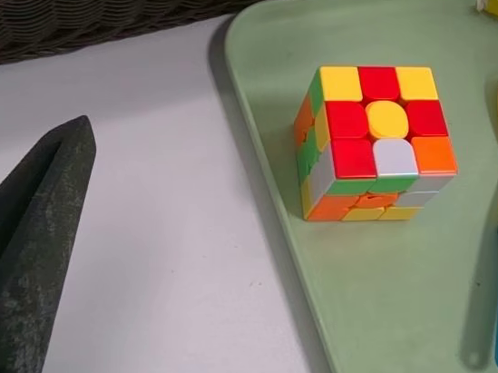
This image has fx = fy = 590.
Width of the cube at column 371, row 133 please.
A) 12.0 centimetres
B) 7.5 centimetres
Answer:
B
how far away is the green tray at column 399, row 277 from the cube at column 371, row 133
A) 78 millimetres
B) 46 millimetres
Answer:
A
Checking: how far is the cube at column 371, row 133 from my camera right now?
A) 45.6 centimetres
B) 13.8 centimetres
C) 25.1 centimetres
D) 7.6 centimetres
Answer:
C
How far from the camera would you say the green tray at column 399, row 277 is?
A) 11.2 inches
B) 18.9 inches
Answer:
A
